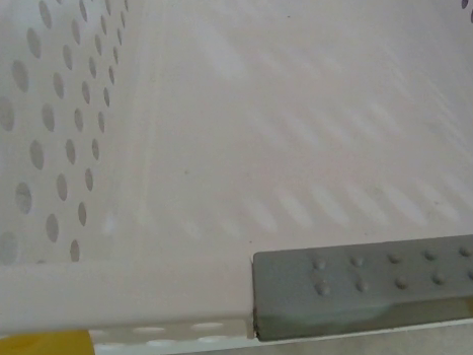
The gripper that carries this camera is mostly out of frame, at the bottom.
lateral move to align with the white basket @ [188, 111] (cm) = left by 4.9
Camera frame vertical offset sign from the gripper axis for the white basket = up
